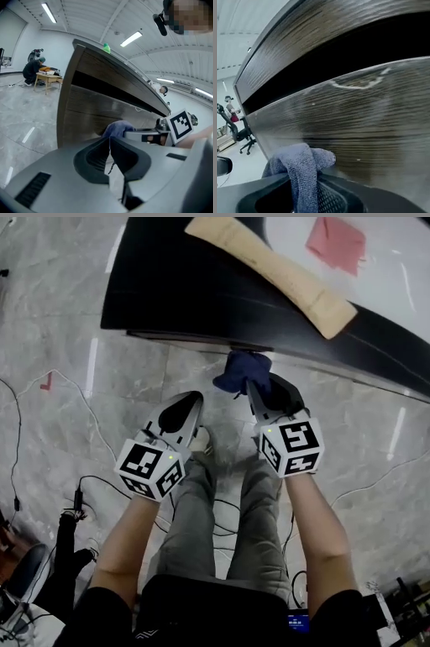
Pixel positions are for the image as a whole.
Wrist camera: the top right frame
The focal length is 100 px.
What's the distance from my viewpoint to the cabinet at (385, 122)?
The camera is separated from the cabinet at (385, 122) by 7.8 centimetres.
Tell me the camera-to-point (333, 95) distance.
The z-distance from the camera to point (333, 95) is 9.1 centimetres.
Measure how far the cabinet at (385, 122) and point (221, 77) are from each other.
The distance separating the cabinet at (385, 122) and point (221, 77) is roughly 479.2 centimetres.
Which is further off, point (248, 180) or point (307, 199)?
In this photo, of point (248, 180) and point (307, 199), the more distant one is point (248, 180).
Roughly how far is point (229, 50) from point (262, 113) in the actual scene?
Taking depth into account, point (229, 50) and point (262, 113) are 376.4 centimetres apart.
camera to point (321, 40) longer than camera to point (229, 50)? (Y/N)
N
